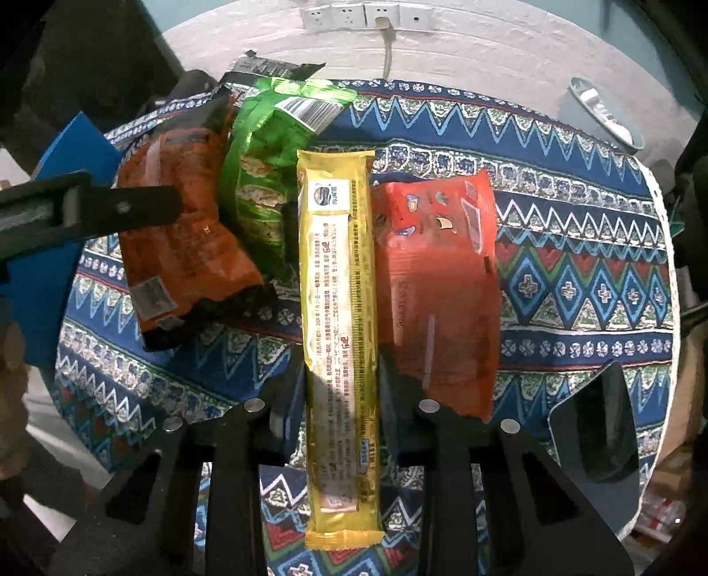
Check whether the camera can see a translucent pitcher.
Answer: No.
For this photo, is the red bag at (442, 283) or the spot at pixel (509, 98) closer to the camera?
Answer: The red bag at (442, 283) is closer to the camera.
Not the pixel distance, the real one: how far is the long yellow packet at (338, 288) from the spot at pixel (531, 393)?
Answer: About 13.5 cm, straight-line.
